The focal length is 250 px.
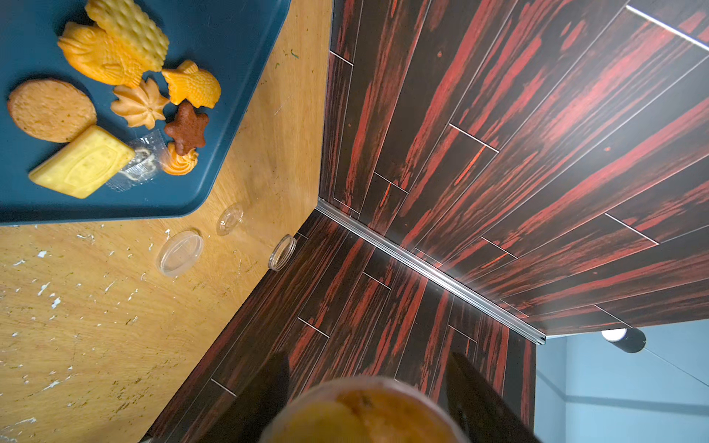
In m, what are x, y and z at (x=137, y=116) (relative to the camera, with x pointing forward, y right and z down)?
(0.214, -0.195, -0.088)

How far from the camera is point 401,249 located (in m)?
0.910

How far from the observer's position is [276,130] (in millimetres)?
443

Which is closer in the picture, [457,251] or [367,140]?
[367,140]

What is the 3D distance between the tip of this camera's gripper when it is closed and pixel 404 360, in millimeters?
763

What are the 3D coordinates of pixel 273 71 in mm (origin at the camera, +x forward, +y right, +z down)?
(365, -131, -211)

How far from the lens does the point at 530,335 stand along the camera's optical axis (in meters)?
0.876

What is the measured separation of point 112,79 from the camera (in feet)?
0.591

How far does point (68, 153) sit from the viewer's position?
184 millimetres

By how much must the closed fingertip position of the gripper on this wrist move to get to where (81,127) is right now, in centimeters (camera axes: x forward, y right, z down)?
(9.3, -21.4, -12.0)

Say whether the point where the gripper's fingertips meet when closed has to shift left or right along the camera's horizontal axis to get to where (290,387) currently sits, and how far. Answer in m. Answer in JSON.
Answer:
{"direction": "left", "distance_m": 0.023}

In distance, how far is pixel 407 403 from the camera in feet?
0.229

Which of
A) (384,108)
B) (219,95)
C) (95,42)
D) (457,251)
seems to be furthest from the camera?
(457,251)

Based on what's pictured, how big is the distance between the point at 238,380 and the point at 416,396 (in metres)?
0.758

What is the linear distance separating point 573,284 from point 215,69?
2.738 ft

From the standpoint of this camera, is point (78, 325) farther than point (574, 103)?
No

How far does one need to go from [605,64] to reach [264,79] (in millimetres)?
463

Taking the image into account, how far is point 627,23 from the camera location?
0.297 meters

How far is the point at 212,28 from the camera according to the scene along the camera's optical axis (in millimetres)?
249

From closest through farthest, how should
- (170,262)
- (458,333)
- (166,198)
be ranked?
1. (166,198)
2. (170,262)
3. (458,333)

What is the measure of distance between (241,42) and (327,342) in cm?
69.8

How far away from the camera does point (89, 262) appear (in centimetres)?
25.3

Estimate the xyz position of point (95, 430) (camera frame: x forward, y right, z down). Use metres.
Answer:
(0.390, -0.422, 0.303)

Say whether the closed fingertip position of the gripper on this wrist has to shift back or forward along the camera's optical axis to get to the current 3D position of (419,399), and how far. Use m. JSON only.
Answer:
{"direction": "back", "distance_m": 0.024}

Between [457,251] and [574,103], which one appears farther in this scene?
[457,251]

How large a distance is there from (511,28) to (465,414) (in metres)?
0.453

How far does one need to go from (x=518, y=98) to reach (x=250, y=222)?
53.3 cm
